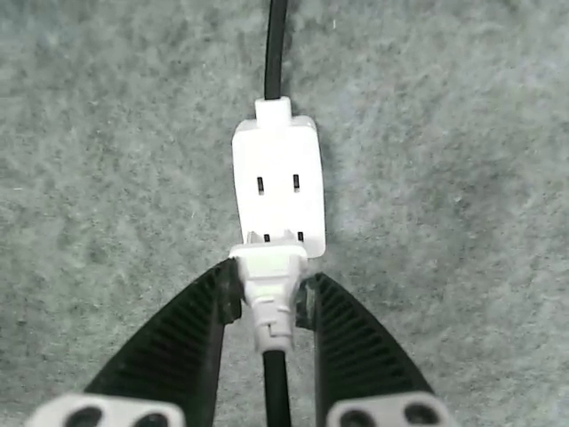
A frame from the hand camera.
Question: Can you tell how far the white two-prong plug at x=268, y=294 is from the camera?
Answer: around 120 millimetres

Question: Does the white outlet socket at x=278, y=182 lie beyond 300 millimetres of the camera? True or false?
Answer: false

Question: Estimate the camera's range to point x=400, y=192.
Answer: around 156 millimetres

Question: What's the distance to point x=109, y=30 from the camera position?
Answer: around 132 millimetres

Question: When you look at this photo, can you tell me which of the two, point x=105, y=252 or point x=162, y=97, is positioned farther away from the camera that took it?
Answer: point x=105, y=252

